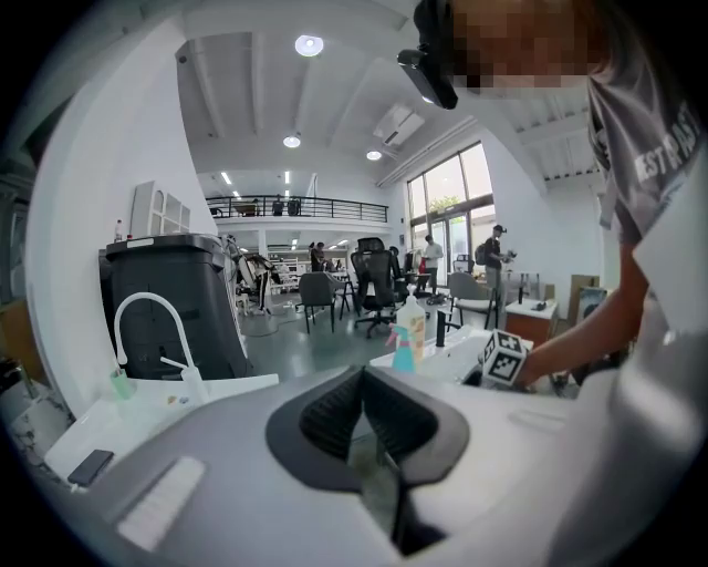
From where the picture was taken, the spot at pixel (391, 232) is about 23.5ft away.
The 3D distance between the spot at pixel (397, 181) and the spot at pixel (401, 157) comes to 3.6ft.
The spot at pixel (382, 323) has a depth from the camera of 8.1ft.
The estimated depth of the spot at pixel (363, 264) from the camera is 6.6ft.
The spot at pixel (313, 278) is at a depth of 6.5ft.
